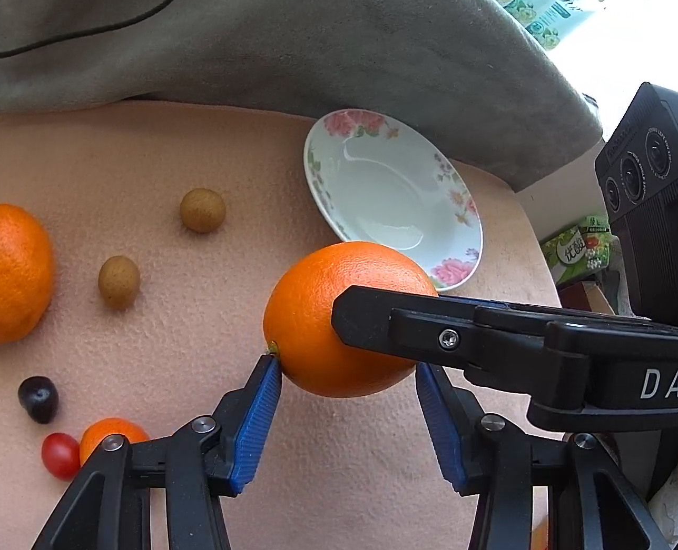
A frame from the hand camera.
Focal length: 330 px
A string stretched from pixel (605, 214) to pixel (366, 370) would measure 806 millimetres.
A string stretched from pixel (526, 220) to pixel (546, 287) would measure 105 millimetres.
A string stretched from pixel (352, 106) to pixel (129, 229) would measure 205 millimetres.
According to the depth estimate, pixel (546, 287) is 374 millimetres from the camera.
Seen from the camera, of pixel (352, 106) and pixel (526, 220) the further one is pixel (526, 220).
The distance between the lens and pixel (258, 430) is 87 millimetres.
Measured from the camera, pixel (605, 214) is 575 millimetres away.
